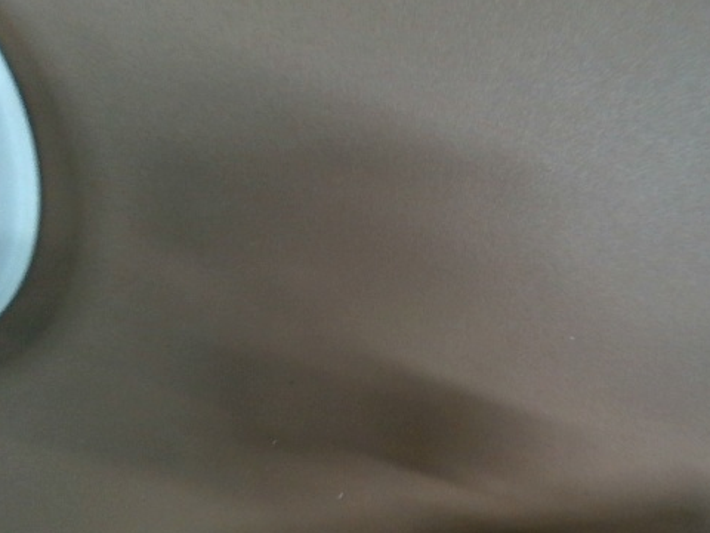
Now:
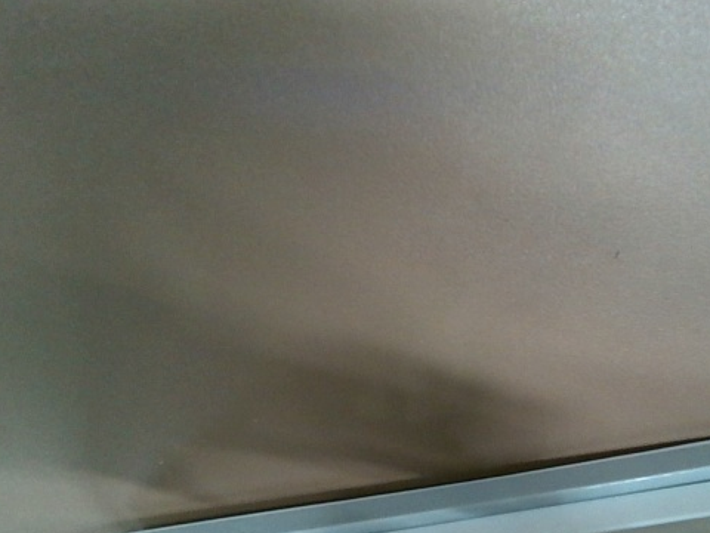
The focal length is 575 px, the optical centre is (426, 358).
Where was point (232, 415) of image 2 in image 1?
out of view
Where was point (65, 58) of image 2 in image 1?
out of view
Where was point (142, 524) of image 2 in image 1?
out of view
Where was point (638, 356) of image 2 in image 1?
out of view
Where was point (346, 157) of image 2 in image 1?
out of view
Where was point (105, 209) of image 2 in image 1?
out of view
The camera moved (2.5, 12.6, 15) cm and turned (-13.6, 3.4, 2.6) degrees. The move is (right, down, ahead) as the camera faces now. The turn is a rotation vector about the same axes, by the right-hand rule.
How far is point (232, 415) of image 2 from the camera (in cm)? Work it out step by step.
Same point in image 1: out of view, so can't triangulate
Depth by eye ~ 17.8 cm
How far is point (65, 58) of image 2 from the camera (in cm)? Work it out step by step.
Same point in image 1: out of view, so can't triangulate
Depth by eye ~ 12.3 cm
